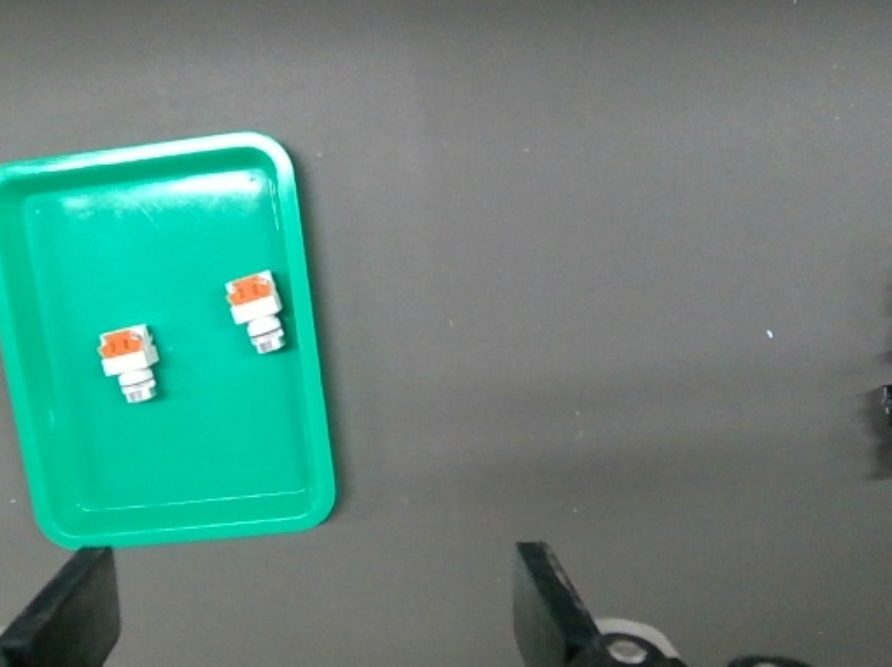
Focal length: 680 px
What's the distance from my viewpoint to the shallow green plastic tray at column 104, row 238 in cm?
57.7 centimetres

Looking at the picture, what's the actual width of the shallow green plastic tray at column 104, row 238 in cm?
26.1 centimetres

